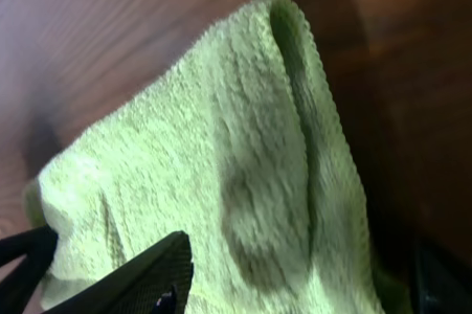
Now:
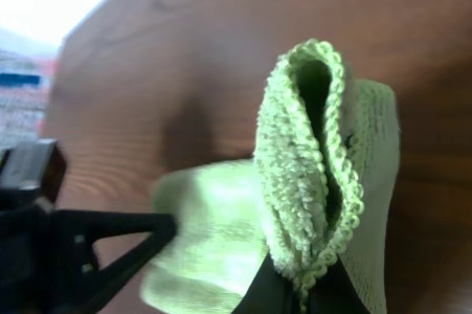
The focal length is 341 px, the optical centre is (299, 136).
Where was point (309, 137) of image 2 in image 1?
moved
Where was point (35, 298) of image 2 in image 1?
out of view
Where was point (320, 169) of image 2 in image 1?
moved
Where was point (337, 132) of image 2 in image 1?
moved
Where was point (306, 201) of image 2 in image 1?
moved
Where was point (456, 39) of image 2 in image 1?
out of view
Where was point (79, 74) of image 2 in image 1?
out of view
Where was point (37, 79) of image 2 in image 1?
out of view
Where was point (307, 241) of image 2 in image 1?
moved
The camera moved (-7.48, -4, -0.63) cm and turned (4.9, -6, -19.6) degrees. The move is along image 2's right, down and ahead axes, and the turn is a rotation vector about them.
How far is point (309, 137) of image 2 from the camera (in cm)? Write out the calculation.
Same point in image 1: it moved, so can't triangulate
Depth: about 8.3 cm
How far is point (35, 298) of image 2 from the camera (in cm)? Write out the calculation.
Same point in image 1: out of view, so can't triangulate
Depth: about 19.3 cm
